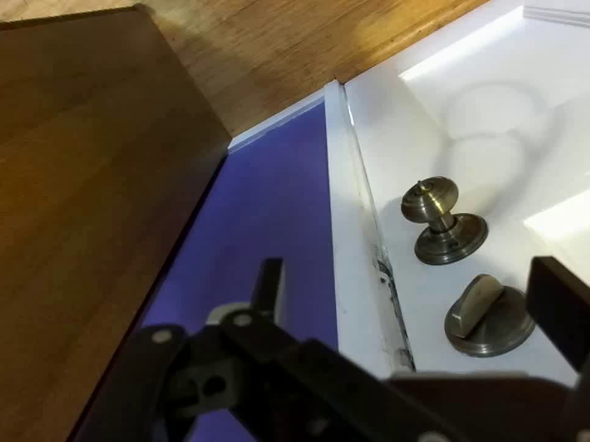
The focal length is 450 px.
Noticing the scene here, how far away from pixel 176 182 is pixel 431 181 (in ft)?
2.053

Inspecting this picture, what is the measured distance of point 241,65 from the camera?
117.8 centimetres

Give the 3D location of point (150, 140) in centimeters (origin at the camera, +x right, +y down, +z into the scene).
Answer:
(-28.1, -15.8, 89.9)

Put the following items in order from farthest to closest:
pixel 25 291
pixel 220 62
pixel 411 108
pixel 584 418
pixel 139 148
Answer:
1. pixel 220 62
2. pixel 139 148
3. pixel 411 108
4. pixel 25 291
5. pixel 584 418

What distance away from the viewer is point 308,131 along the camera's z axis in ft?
3.266

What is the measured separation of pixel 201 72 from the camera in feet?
3.909

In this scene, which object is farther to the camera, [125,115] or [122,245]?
[125,115]

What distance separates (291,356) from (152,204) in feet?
2.476

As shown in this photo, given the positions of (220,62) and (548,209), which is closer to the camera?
(548,209)

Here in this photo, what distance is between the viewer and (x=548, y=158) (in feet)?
1.431

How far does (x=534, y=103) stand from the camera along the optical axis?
22.91 inches

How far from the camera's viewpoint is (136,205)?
2.484 feet

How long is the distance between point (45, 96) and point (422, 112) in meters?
0.573

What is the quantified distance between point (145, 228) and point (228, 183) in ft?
0.892

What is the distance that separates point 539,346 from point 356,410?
0.250 meters

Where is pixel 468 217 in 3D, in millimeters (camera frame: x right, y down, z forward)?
(164, -3, 418)

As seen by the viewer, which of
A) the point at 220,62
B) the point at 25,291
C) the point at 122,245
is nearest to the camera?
the point at 25,291

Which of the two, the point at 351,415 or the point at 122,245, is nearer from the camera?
the point at 351,415

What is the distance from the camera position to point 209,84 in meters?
1.207

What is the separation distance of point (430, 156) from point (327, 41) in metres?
0.662

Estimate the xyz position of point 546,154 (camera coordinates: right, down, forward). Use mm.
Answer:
(255, -68, 445)

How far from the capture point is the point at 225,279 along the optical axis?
60.5 cm

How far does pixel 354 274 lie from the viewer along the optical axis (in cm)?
44.7
